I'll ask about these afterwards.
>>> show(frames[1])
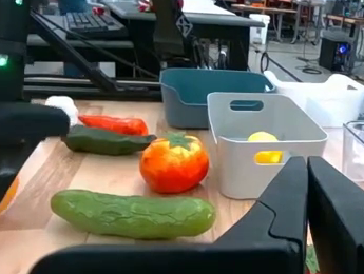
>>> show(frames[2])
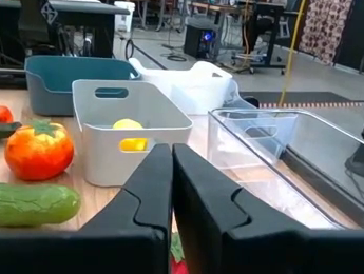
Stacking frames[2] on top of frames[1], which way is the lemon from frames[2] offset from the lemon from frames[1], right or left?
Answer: left
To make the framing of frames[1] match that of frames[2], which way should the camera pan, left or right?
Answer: right
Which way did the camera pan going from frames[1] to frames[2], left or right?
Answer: right
